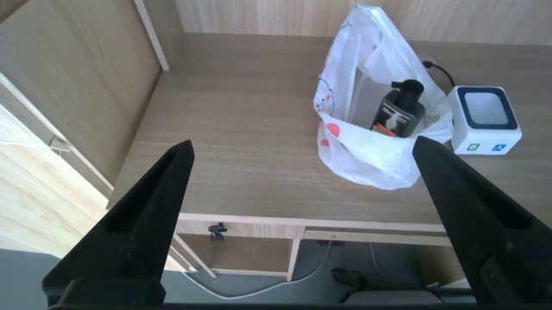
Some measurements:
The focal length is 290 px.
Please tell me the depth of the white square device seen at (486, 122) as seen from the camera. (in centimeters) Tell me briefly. Around 47.2 centimeters.
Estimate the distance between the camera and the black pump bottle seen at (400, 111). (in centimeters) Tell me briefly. Around 43.0 centimeters.
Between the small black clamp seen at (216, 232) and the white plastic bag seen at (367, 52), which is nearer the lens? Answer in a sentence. The small black clamp is closest.
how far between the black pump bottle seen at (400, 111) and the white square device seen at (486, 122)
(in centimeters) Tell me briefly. About 16.6 centimeters.
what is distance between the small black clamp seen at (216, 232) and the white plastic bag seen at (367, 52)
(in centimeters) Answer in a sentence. That's roughly 45.3 centimeters.
